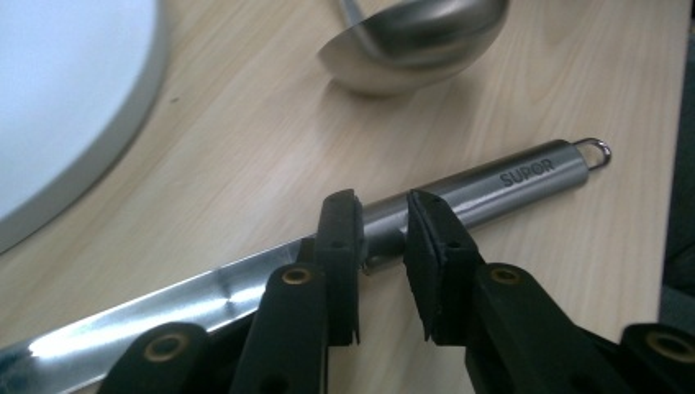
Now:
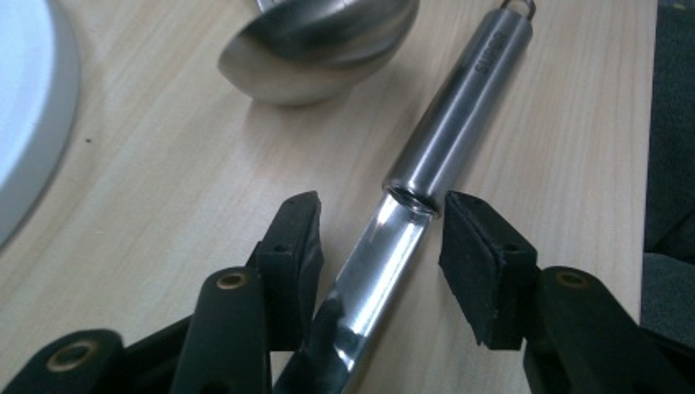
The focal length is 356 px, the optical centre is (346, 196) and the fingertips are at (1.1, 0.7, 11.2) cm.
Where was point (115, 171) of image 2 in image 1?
[198, 132]
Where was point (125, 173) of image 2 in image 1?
[207, 134]
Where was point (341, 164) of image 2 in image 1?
[404, 155]
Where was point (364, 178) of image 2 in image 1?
[424, 170]
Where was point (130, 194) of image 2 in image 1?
[210, 154]
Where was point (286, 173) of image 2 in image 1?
[354, 156]
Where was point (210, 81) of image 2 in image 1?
[289, 63]
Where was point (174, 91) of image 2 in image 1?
[255, 67]
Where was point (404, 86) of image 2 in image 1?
[463, 95]
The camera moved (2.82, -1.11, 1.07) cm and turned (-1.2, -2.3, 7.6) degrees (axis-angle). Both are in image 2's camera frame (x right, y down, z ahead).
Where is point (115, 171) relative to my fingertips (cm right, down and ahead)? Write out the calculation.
Match in image 1: (198, 132)
Lens distortion: small
Without the rotation = (198, 132) rotated by (1.2, 2.3, -7.6) degrees = (206, 144)
Shift in x = 206 - 115 = 91 px
Pixels from centre = 206 - 346 = -140 px
Depth = (focal length × move right - pixels from centre × move ahead) / shift = (356 × 2.82 - (-140) × 1.07) / 91 = (1003.92 - (-149.8)) / 91 = 1153.72 / 91 = 12.7 cm
Right of the camera = (x - centre x) × depth / focal length = (115 - 346) × 12.7 / 356 = -8.2 cm
Down from the camera = (y - centre y) × depth / focal length = (171 - 196) × 12.7 / 356 = -0.9 cm
From the fingertips = (right, down, depth) - fingertips = (-8.2, -0.9, 12.7) - (1.1, 0.7, 11.2) = (-9.3, -1.6, 1.5) cm
Between the fingers? no
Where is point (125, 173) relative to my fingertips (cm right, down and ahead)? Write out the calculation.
Match in image 1: (207, 134)
Lens distortion: small
Without the rotation = (207, 134) rotated by (1.2, 2.3, -7.6) degrees = (215, 145)
Shift in x = 215 - 125 = 90 px
Pixels from centre = 215 - 346 = -131 px
Depth = (focal length × move right - pixels from centre × move ahead) / shift = (356 × 2.82 - (-131) × 1.07) / 90 = (1003.92 - (-140.17)) / 90 = 1144.09 / 90 = 12.7 cm
Right of the camera = (x - centre x) × depth / focal length = (125 - 346) × 12.7 / 356 = -7.9 cm
Down from the camera = (y - centre y) × depth / focal length = (173 - 196) × 12.7 / 356 = -0.8 cm
From the fingertips = (right, down, depth) - fingertips = (-7.9, -0.8, 12.7) - (1.1, 0.7, 11.2) = (-9.0, -1.5, 1.5) cm
Between the fingers? no
